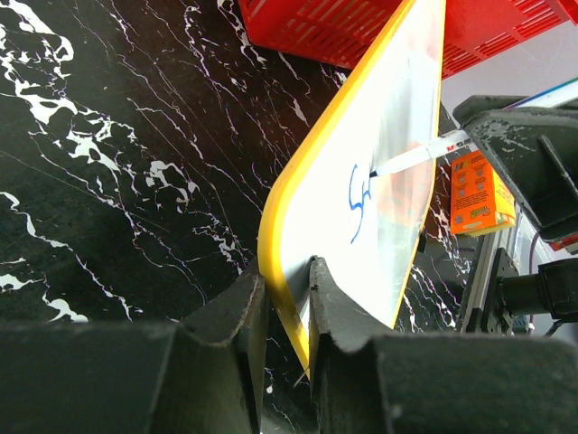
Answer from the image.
Q1. Is pixel (408,55) nearer to the camera than pixel (307,223), or the other way round?
A1. pixel (307,223)

Q2. pixel (367,277) or pixel (121,123) nearer to camera
A2. pixel (367,277)

Q3. What distance separates pixel (97,118) from the camera?
A3. 25.8 centimeters

Q4. Which one is closer to the lens, pixel (25,190) or pixel (450,185), in this image?
A4. pixel (25,190)

Q5. I'd like to know the distance between pixel (25,190) and pixel (408,55).
A5. 26.1 centimeters

Q6. What's the straight distance from pixel (97,118) over to pixel (367,277)?
A6. 22.3 centimeters

Q7. Measure the straight-line distance from pixel (121,123) to pixel (450,185).
A7. 51.8 centimeters

